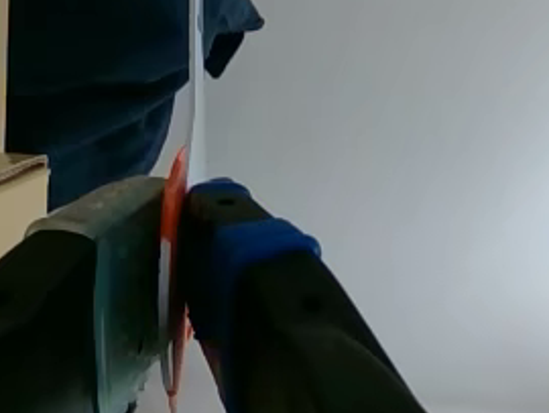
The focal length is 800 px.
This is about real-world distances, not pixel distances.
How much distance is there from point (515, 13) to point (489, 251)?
0.699 m

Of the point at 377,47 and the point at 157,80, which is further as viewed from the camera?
the point at 377,47

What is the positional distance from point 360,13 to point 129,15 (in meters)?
0.724

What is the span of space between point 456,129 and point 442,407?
1370mm

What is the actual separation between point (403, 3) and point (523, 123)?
1.145ft

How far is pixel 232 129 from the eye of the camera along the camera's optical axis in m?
1.490

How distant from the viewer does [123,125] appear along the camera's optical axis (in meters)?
0.628

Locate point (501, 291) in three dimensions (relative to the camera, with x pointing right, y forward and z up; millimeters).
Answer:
(534, 1897, -201)

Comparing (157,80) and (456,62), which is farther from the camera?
(456,62)

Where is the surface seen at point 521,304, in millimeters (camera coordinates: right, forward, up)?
(593, 1933, -234)

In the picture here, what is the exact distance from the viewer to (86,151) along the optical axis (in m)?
0.639

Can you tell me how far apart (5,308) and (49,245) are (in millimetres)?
14

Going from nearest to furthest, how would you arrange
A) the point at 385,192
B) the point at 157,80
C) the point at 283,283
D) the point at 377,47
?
1. the point at 283,283
2. the point at 157,80
3. the point at 377,47
4. the point at 385,192

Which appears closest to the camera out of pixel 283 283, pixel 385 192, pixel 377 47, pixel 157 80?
pixel 283 283

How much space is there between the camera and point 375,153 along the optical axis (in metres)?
1.508

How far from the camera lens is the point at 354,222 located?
1716mm

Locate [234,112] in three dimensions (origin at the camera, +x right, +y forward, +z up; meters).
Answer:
(-0.073, 1.447, 0.170)

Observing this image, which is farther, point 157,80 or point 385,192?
point 385,192

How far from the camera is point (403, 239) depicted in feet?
5.747

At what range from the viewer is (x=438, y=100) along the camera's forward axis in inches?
53.66

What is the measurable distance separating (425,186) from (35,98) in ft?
3.641

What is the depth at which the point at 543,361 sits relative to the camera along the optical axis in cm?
219.1

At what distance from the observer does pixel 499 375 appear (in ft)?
7.559
